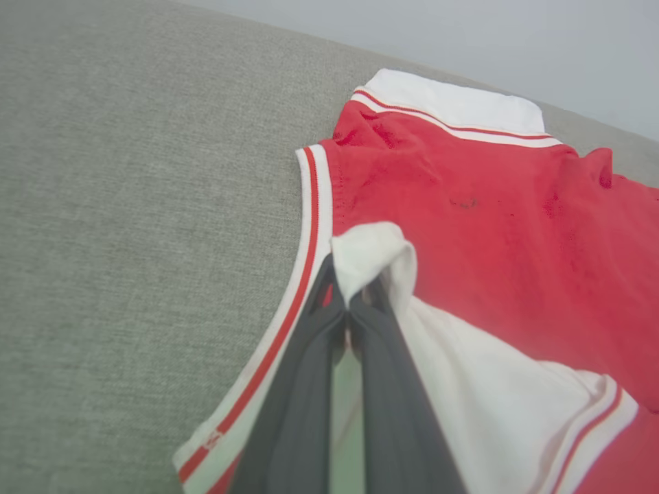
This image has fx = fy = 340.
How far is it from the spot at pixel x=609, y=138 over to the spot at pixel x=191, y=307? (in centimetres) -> 39.5 cm
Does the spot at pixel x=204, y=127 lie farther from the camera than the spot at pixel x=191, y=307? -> Yes
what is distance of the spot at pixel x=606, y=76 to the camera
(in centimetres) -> 44.4 cm
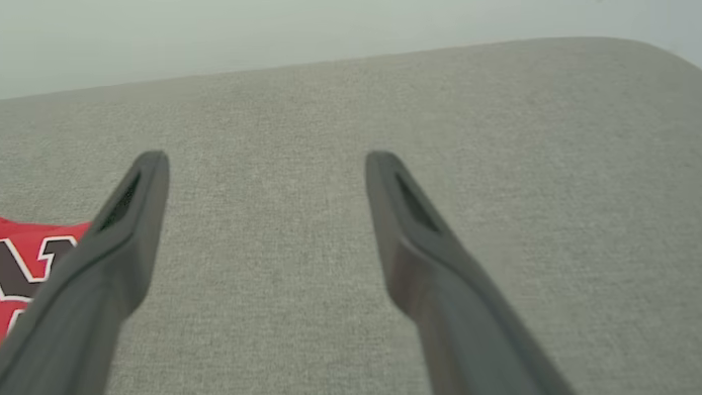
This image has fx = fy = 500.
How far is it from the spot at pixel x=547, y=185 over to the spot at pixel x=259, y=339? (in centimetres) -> 19.6 cm
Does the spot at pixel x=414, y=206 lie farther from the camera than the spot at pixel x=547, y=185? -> No
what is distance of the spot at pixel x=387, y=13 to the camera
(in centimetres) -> 64.5 cm
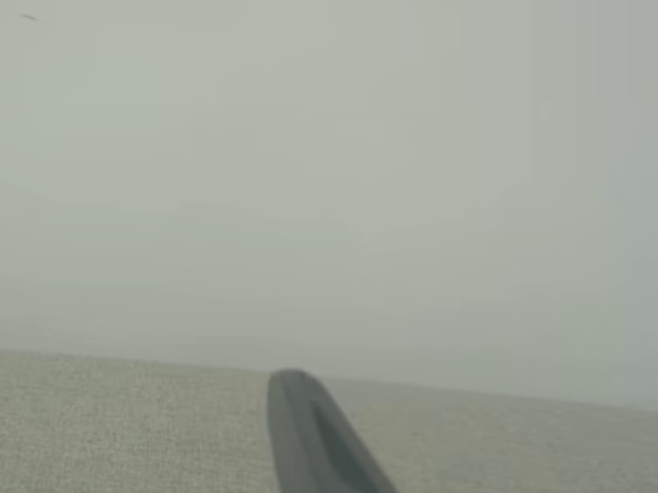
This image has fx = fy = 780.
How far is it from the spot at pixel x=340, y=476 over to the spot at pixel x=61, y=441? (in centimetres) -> 27.4 cm
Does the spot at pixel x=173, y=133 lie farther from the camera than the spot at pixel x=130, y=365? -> Yes
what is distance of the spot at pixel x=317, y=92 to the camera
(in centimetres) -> 56.8 cm
